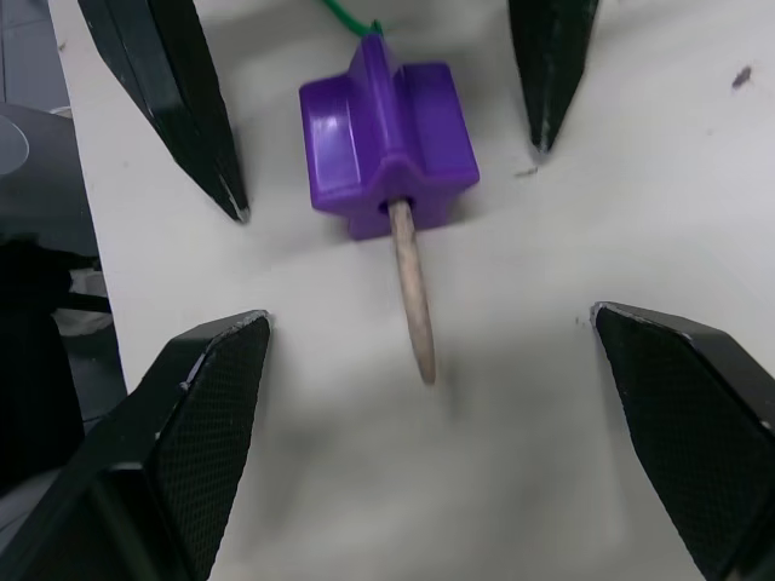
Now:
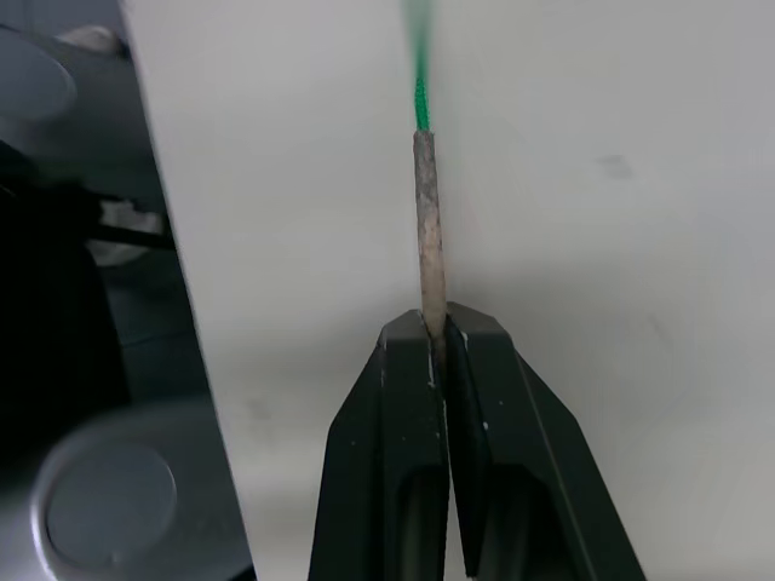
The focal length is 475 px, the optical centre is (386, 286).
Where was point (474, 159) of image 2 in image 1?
hidden
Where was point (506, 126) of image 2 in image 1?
hidden
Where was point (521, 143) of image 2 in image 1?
hidden
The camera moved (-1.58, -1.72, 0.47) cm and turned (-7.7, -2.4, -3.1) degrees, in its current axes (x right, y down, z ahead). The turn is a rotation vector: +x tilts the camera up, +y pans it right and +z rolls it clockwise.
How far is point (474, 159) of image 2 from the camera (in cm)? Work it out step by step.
Same point in image 1: hidden, so can't triangulate
Depth ≈ 10.5 cm
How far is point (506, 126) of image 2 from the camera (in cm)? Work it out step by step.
Same point in image 1: hidden, so can't triangulate
Depth ≈ 10.5 cm
